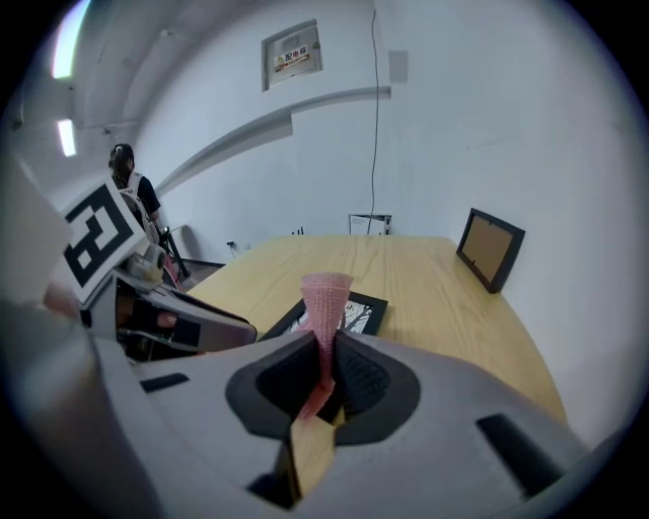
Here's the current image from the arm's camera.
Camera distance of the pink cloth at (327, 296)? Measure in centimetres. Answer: Roughly 10 cm
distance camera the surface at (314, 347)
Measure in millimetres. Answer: Roughly 90 mm
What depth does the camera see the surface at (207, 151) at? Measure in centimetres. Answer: Roughly 121 cm
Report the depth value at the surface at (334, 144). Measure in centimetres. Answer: Roughly 89 cm
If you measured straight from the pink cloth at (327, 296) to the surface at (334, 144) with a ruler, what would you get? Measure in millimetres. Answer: Roughly 1107 mm
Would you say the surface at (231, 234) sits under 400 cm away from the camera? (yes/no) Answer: Yes
